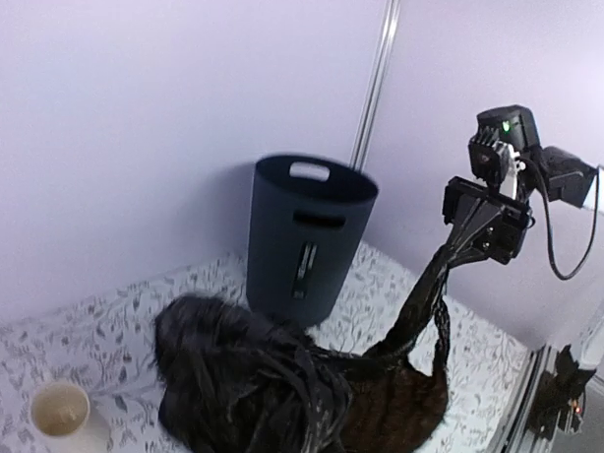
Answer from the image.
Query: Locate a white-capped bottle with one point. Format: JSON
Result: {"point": null}
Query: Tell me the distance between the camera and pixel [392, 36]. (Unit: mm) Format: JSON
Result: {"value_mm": 808}
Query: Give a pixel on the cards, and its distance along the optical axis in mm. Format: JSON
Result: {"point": null, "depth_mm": null}
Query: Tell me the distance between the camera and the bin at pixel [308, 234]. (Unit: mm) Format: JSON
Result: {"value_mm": 513}
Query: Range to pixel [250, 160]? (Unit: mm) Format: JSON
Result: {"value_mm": 718}
